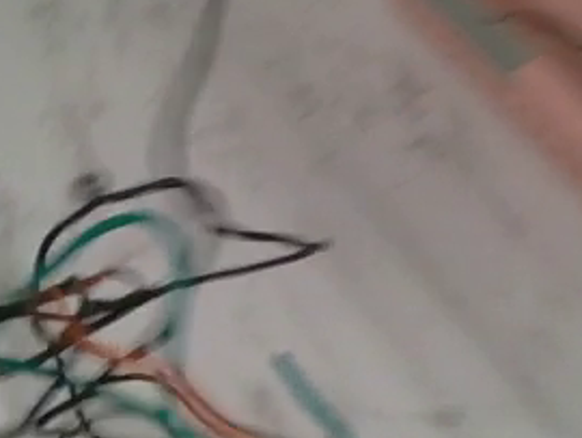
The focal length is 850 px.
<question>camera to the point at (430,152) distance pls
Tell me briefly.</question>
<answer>Somewhere near 42.4 cm.</answer>
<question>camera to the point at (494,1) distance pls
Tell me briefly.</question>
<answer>Somewhere near 45.2 cm.</answer>
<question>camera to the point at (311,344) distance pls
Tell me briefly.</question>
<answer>Somewhere near 39.2 cm.</answer>
